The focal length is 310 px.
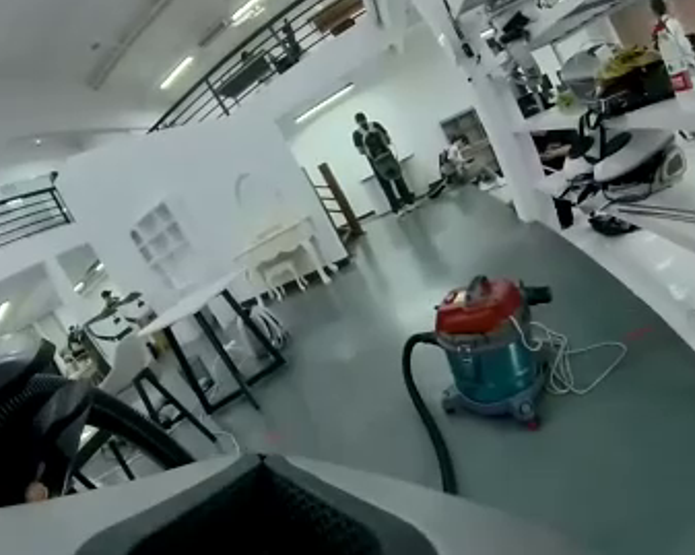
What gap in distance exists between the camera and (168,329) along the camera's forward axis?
1.749 metres

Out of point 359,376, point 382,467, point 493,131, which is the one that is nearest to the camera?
point 382,467

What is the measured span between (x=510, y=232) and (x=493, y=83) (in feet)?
3.618

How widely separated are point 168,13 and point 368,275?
694.1 cm

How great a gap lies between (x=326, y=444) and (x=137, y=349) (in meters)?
1.146

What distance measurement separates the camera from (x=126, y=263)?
13.472 feet

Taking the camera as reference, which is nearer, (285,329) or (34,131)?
(285,329)

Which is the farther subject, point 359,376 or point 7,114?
point 7,114

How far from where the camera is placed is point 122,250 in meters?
4.055

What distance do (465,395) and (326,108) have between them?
5869 mm

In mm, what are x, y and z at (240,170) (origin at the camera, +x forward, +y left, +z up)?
(3620, 1275, 1355)

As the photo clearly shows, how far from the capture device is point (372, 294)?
2665mm

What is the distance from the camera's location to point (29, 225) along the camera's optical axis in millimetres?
3460

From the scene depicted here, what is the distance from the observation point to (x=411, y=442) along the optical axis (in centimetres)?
112.2

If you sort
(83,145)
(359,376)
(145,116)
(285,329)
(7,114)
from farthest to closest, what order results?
(145,116) → (83,145) → (7,114) → (285,329) → (359,376)

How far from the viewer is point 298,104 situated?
4.946 m

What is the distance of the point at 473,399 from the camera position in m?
1.064

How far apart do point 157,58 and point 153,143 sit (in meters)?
4.611

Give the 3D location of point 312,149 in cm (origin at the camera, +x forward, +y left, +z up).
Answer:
(588.4, 60.3, 248.7)

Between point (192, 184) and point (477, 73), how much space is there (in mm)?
3371

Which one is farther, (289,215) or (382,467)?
(289,215)

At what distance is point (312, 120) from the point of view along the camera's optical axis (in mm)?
5732

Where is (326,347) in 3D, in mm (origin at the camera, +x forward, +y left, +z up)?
(2138, 133, -485)
